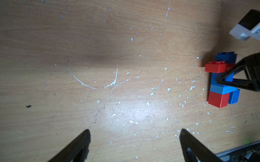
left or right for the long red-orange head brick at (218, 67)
Pretty sure it's right.

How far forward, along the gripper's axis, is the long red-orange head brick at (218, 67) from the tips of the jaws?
About 145 mm, forward only.

